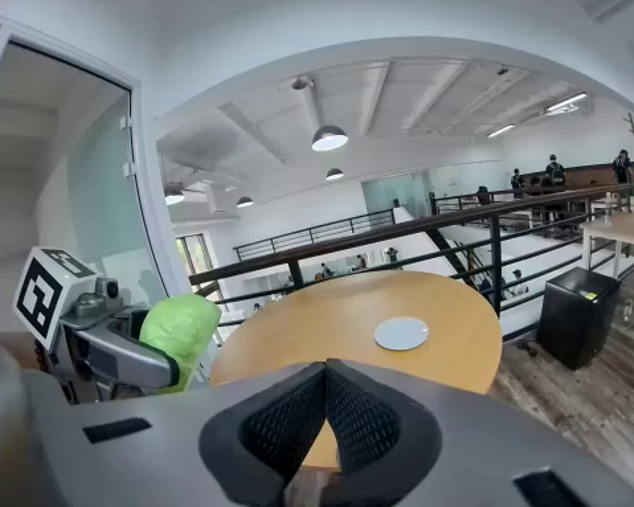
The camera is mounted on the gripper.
Question: Out of the surface at [391, 107] and the surface at [171, 334], which is closer in?
Answer: the surface at [171, 334]

Question: Any dish in view? (yes/no)
Answer: yes

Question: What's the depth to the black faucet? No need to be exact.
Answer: not in this picture

